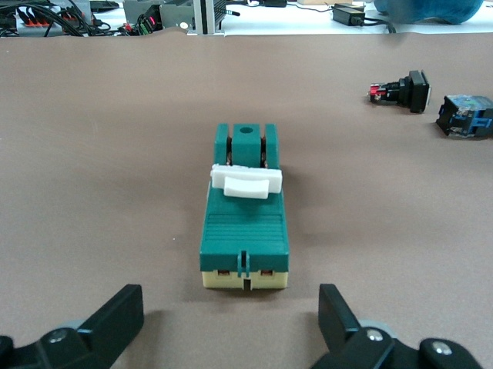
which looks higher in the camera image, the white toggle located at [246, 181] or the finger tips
the white toggle located at [246, 181]
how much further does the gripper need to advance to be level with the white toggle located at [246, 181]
approx. 0.4 inches
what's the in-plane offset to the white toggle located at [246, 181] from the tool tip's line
right: 0.4 inches and up: 2.6 inches
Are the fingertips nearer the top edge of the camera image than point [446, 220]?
no
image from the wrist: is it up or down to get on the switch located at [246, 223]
up
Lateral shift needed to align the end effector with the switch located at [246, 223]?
right: 0.3 inches
